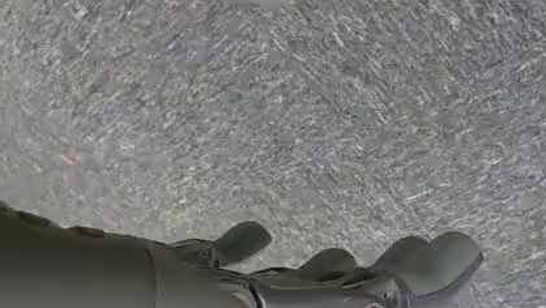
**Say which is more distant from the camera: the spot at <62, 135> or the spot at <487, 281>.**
spot at <62, 135>

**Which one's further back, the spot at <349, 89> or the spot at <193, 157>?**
spot at <193, 157>

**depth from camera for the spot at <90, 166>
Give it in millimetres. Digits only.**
1044

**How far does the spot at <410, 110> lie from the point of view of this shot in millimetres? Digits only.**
753

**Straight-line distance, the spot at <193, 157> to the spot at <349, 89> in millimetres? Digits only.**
305

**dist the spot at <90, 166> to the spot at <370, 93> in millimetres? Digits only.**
548

